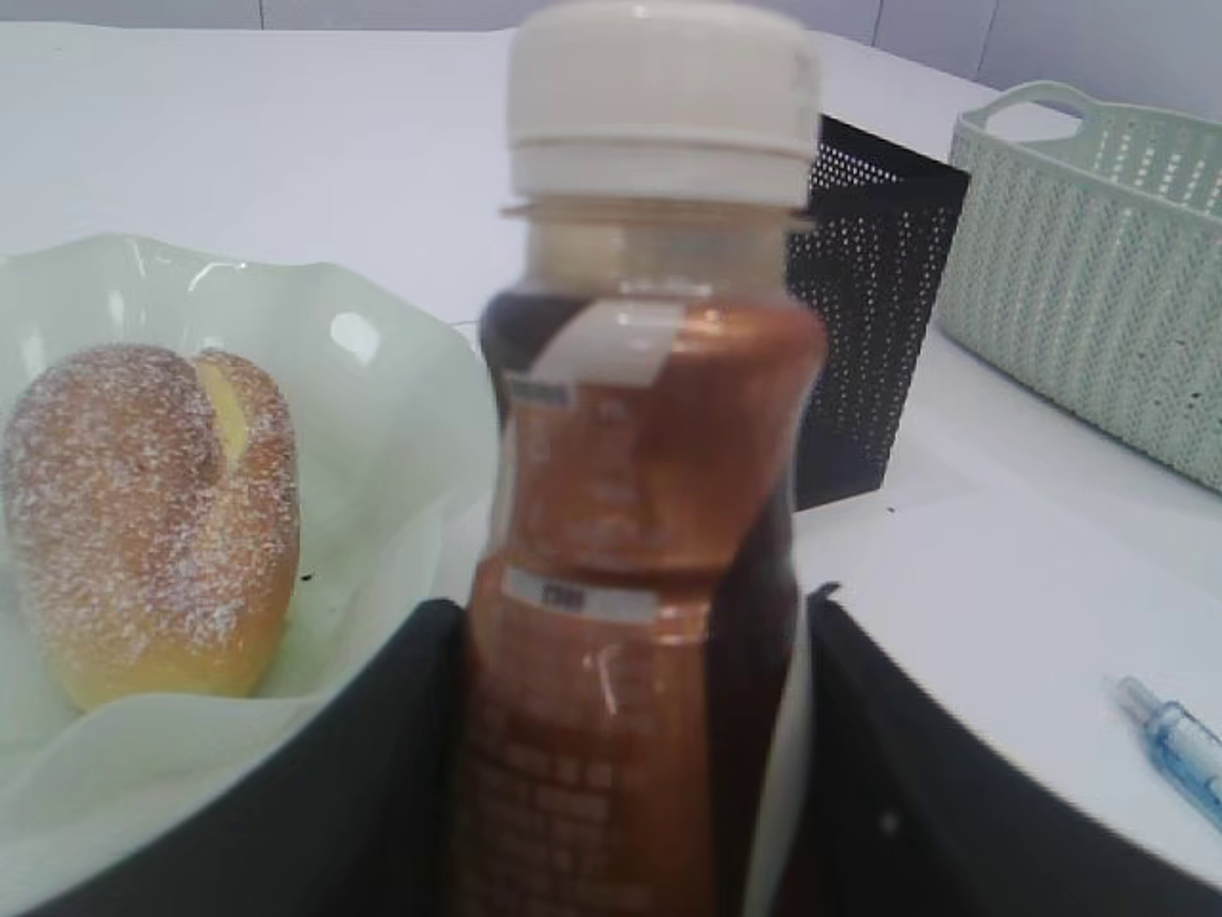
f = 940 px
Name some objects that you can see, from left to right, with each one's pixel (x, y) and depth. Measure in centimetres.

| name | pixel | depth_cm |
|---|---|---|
| sugared bread bun | [149, 493] | 19.2 |
| pale green bowl | [392, 407] | 27.4 |
| black mesh container | [884, 216] | 25.3 |
| light green plastic basket | [1085, 268] | 34.7 |
| blue pen | [1190, 755] | 22.4 |

